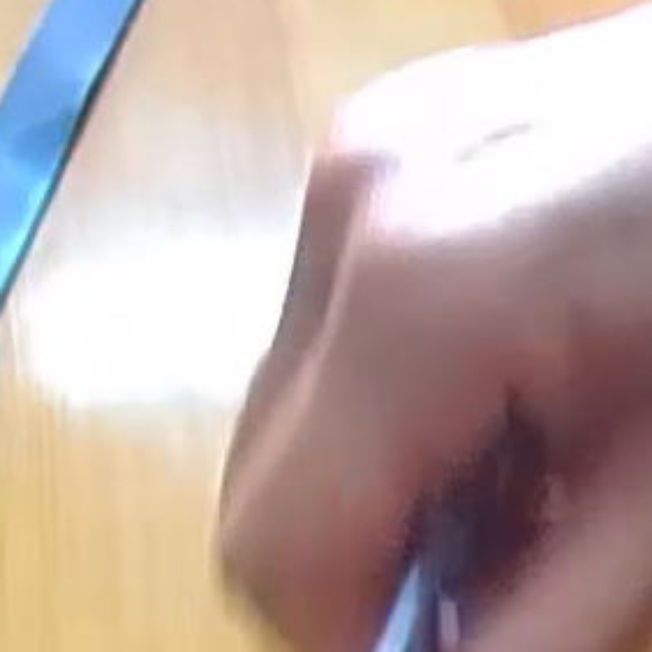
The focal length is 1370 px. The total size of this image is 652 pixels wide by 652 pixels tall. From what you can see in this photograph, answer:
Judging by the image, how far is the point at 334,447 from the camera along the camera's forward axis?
16.5 cm

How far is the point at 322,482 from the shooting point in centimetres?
16.6

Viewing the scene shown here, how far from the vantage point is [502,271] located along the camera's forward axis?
0.159 meters

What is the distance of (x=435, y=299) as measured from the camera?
0.160 metres

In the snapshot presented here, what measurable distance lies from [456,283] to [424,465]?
0.87 inches

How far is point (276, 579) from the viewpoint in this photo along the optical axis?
171mm

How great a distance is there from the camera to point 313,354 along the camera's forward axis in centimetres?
16.7

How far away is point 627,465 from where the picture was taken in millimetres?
165

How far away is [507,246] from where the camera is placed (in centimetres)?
16.0

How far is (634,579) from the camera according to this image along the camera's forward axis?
0.168 metres

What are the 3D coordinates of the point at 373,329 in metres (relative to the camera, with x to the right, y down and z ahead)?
(0.005, 0.000, 0.161)

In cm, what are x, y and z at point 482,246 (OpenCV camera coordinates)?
(1.8, -0.9, 16.0)

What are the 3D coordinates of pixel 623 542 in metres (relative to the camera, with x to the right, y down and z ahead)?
(0.036, 0.026, 0.167)
